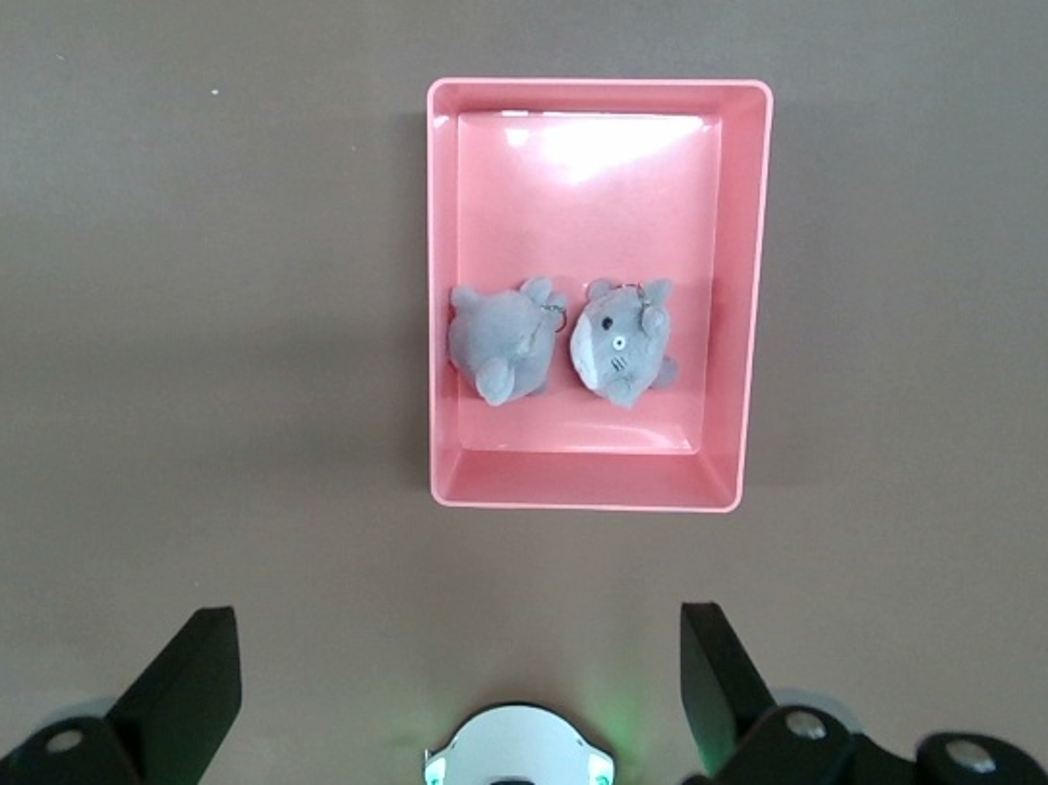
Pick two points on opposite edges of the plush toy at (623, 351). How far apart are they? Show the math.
Actual size ≈ 9.2 cm
Opposite edges: (623, 287), (623, 405)
Apparent size = 405 − 287 = 118 px
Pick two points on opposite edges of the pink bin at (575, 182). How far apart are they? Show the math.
Actual size ≈ 32.3 cm
Opposite edges: (599, 80), (599, 507)
Apparent size = 507 − 80 = 427 px
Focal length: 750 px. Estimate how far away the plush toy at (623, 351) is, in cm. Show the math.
Distance = focal length × actual size / apparent size = 750 × 9.2 / 118 = 58.5 cm
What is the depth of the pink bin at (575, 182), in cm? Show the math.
Distance = focal length × actual size / apparent size = 750 × 32.3 / 427 = 56.7 cm
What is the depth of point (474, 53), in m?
0.607
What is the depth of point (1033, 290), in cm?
62.8
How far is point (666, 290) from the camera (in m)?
0.573
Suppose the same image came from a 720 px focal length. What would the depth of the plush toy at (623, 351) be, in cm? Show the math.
Distance = focal length × actual size / apparent size = 720 × 9.2 / 118 = 56.1 cm
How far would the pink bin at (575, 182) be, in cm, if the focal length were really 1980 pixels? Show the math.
Distance = focal length × actual size / apparent size = 1980 × 32.3 / 427 = 149.8 cm
